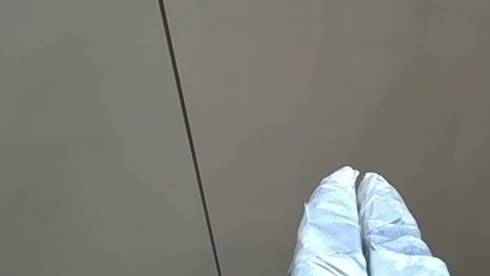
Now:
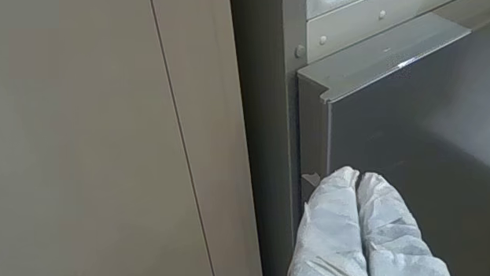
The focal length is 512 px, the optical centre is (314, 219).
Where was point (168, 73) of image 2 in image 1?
out of view
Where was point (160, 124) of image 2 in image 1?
[400, 42]
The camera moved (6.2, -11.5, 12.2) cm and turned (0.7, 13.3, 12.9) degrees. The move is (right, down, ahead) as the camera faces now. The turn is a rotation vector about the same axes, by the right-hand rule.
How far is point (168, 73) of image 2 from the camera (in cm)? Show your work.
In image 1: out of view, so can't triangulate
Depth ≈ 46.9 cm
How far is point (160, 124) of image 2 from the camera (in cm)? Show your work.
In image 1: (400, 42)
Lens distortion: small
With the camera's turn undone = (400, 42) rotated by (-0.7, -13.3, -12.9) degrees = (241, 48)
Shift in x = 241 − 160 = 81 px
Pixels from centre = 241 − 314 = -73 px
Depth = (focal length × move right − pixels from centre × move ahead) / shift = (512 × 6.2 − (-73) × 12.2) / 81 = (3174.4 − (-890.6)) / 81 = 4065 / 81 = 50.2 cm
